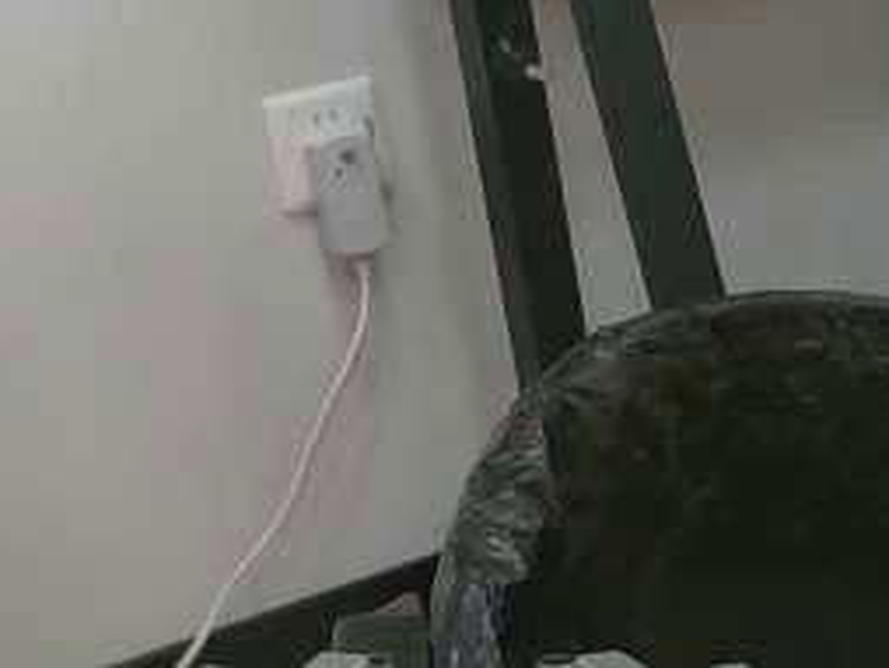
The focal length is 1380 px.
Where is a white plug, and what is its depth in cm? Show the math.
Location: (348, 173)
Edge pixels: (337, 138), (362, 258)
Span in the image = √((362 − 337)² + (258 − 138)²) = 123 px
Physical span ≈ 8.7 cm
Depth = focal length × physical span ÷ span in the image = 1380 × 8.7 ÷ 123 = 97.6 cm
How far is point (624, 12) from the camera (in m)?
0.758
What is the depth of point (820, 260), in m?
1.179
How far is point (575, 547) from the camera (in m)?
0.247
